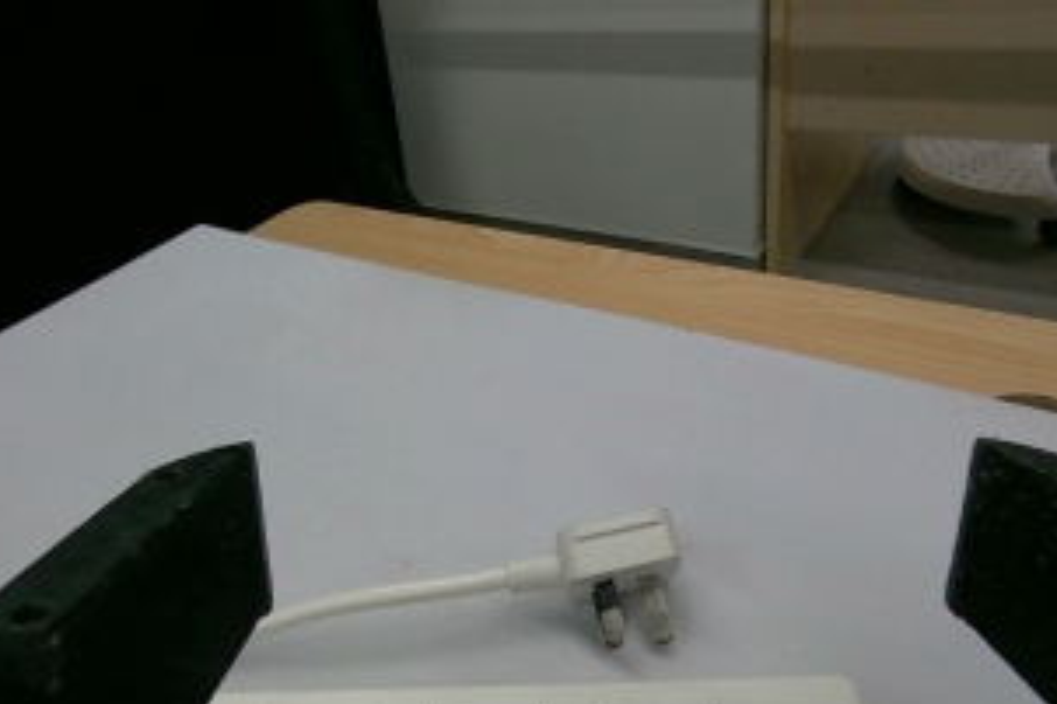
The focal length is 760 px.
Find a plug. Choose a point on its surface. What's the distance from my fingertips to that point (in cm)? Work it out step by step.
Where the fingertips would meet: pixel (601, 464), depth ≈ 11.2 cm
Plug: pixel (617, 551), depth ≈ 22.3 cm
Ahead = object depth − fingertip depth = 22.3 − 11.2 = 11.1 cm
Right of the fingertips ≈ 1.4 cm
Down from the fingertips ≈ 3.2 cm
Total distance = √(ahead² + right² + down²) = √(11.1² + 1.4² + 3.2²) = 11.6 cm
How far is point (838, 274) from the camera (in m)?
1.585
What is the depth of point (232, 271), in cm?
49.7
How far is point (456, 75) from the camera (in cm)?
163.9
